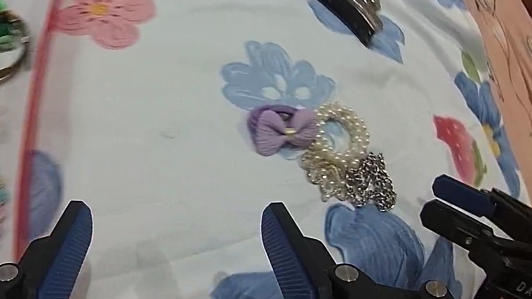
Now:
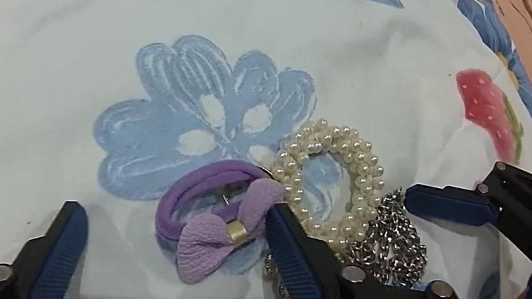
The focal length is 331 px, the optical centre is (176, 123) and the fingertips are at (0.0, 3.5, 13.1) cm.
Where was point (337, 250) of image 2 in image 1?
[340, 165]
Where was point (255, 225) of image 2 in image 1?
[299, 129]
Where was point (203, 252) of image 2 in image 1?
[271, 134]
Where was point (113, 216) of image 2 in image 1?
[227, 111]
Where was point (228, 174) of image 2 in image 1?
[286, 108]
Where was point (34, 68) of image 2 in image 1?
[188, 32]
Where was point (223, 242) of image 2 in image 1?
[283, 132]
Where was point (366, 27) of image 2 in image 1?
[373, 67]
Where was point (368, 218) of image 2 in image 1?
[360, 157]
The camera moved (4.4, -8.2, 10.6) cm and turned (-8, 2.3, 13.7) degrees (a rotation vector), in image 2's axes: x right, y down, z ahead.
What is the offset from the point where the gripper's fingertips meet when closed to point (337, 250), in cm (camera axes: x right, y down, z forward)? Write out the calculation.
In image 1: (340, 165)
Lens distortion: too large to triangulate
Estimated depth ≈ 11.9 cm
Right of the camera ≈ 6.7 cm
Down from the camera ≈ 5.3 cm
Offset = (right, down, depth) - fingertips = (6.7, 5.3, 11.9) - (0.0, 3.5, 13.1) = (6.7, 1.8, -1.2) cm
Between the fingers? no
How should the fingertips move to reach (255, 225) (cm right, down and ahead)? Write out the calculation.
In image 1: (299, 129)
Lens distortion: small
With the camera's turn undone = (299, 129) rotated by (8, -2.3, -13.7) degrees = (278, 55)
Parallax in y = 55 - 225 = -170 px
Pixels from centre = 55 - 123 = -68 px
Depth = (focal length × move down - pixels from centre × move ahead) / parallax = (331 × (-8.2) - (-68) × 10.6) / (-170) = (-2714.2 - (-720.8)) / (-170) = -1993.4 / (-170) = 11.7 cm
Right of the camera ≈ 3.0 cm
Down from the camera ≈ 3.8 cm
Offset = (right, down, depth) - fingertips = (3.0, 3.8, 11.7) - (0.0, 3.5, 13.1) = (3.0, 0.3, -1.4) cm
Between the fingers? maybe
